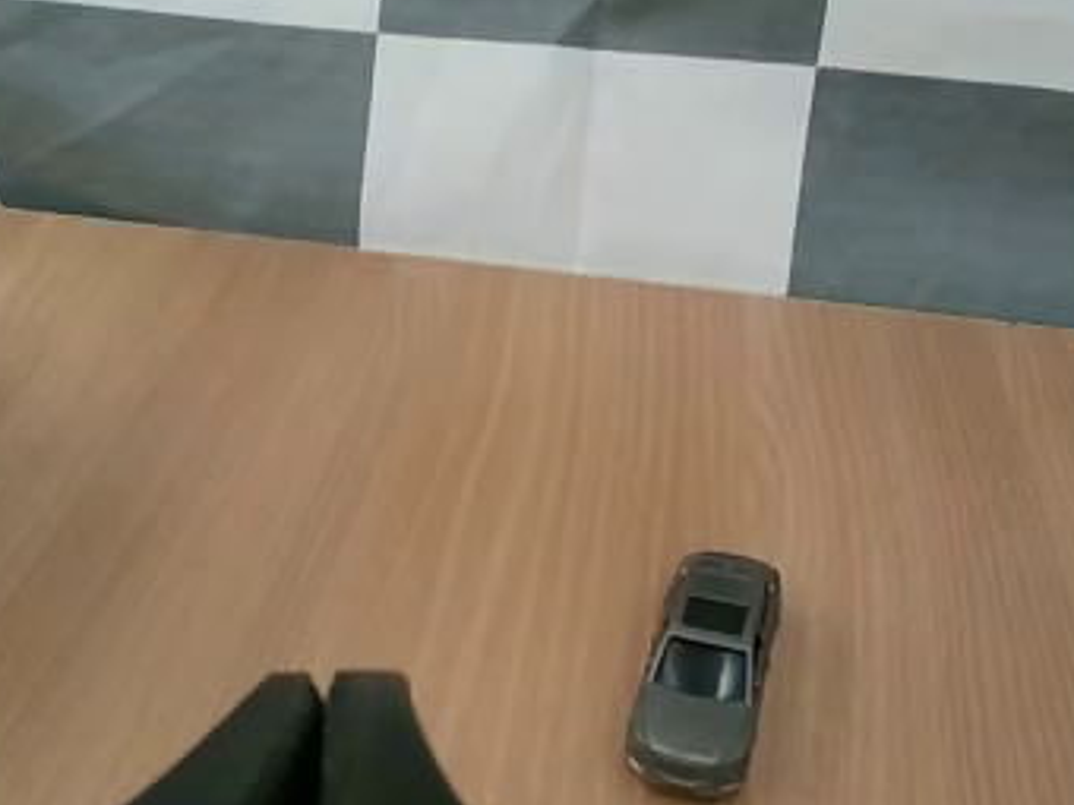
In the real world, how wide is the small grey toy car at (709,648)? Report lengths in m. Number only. 0.025
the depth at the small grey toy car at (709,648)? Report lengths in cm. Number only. 26.8
